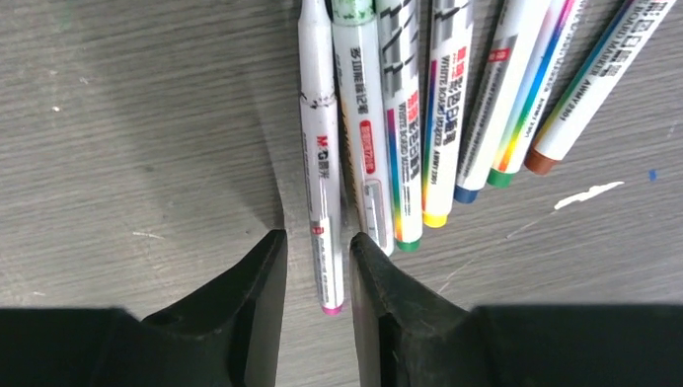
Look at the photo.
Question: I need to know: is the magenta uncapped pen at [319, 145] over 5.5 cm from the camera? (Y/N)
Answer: Y

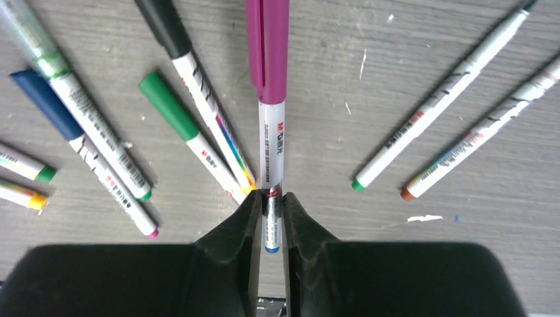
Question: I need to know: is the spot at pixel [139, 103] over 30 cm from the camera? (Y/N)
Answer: N

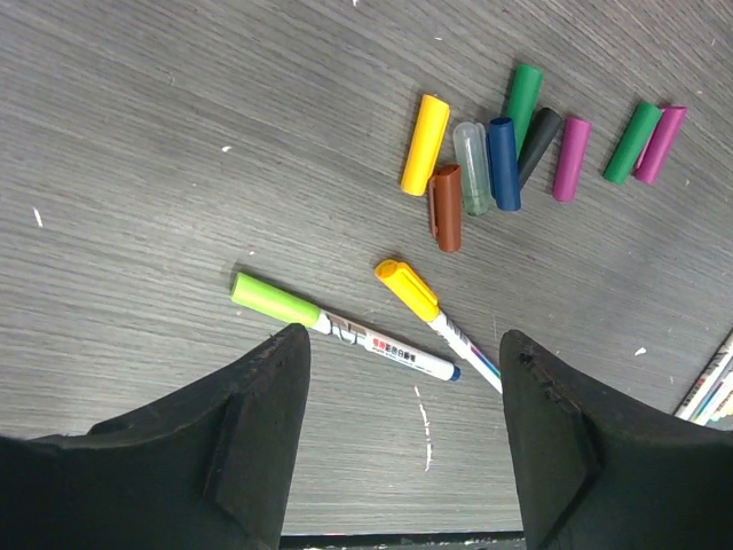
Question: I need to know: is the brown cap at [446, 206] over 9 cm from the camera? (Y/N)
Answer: Y

